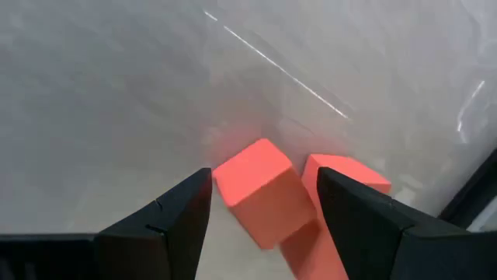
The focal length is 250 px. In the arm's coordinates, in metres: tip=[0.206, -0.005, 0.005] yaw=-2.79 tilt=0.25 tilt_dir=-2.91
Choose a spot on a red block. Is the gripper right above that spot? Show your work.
Red block: pixel (309, 252)
Going straight down, the gripper lands at: (271, 180)
Error right in the image ≈ 0.017 m
Error up in the image ≈ -0.037 m
Image right, in the arm's axes = (cos(yaw), sin(yaw)) = (cos(-2.79), sin(-2.79)) = (-0.939, -0.344)
Image up, in the arm's axes = (-sin(yaw), cos(yaw)) = (0.344, -0.939)
Move = error right × image right + error up × image up = 0.017 × (-0.939, -0.344) + (-0.037) × (0.344, -0.939) = (-0.029, 0.029) m
New position = tip + move = (0.206, -0.005) + (-0.029, 0.029) = (0.177, 0.024) m
Distance to move = √((-0.029)² + 0.029²) = 0.041 m
Lined up (within 0.02 m)? 0.041 ≥ 0.02, so no
